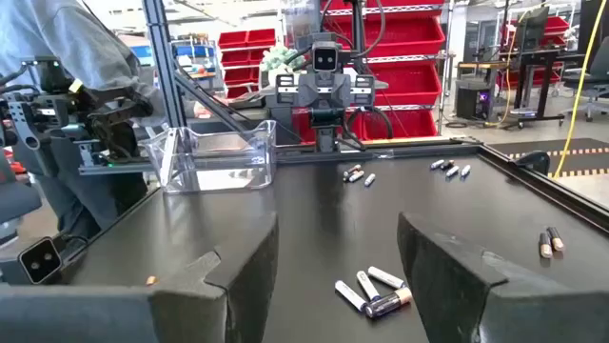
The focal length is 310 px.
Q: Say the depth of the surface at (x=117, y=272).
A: 1.3 feet
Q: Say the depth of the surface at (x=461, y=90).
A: 13.0 feet
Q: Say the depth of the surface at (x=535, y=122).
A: 12.7 feet
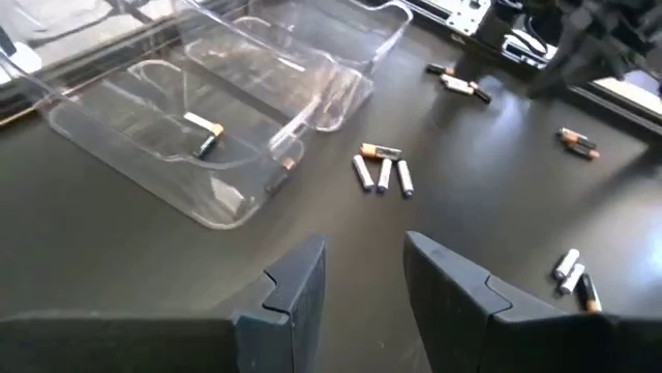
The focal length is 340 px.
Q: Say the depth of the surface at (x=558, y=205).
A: 1.4 feet
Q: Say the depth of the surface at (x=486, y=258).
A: 1.1 feet
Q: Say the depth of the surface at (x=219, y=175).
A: 1.1 feet
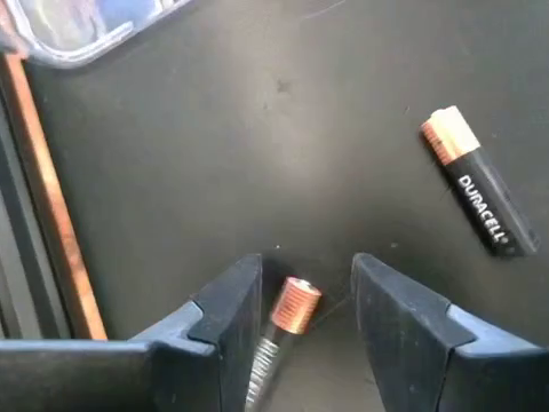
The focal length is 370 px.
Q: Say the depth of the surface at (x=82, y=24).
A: 0.4 feet
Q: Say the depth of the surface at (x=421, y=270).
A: 0.3 feet
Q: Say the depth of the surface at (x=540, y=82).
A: 0.3 feet
